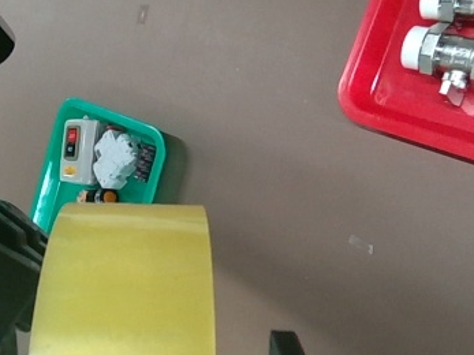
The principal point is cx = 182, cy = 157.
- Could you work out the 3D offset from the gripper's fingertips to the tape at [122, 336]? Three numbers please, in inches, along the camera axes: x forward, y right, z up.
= 0.0, -0.3, 0.2
